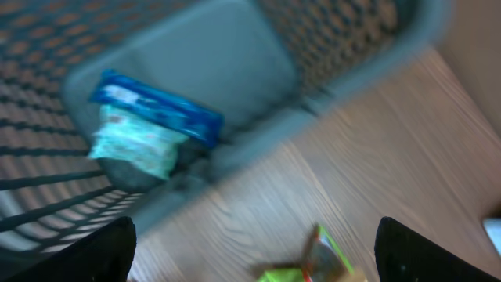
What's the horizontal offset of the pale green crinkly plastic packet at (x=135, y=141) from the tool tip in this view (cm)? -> 18.2 centimeters to the left
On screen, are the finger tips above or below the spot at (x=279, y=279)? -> above
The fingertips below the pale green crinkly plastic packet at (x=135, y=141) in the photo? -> yes
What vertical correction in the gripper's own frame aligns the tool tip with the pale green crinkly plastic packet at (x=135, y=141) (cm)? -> 10.1 centimeters down
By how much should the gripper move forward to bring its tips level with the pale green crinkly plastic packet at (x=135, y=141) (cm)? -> 28.5 centimeters
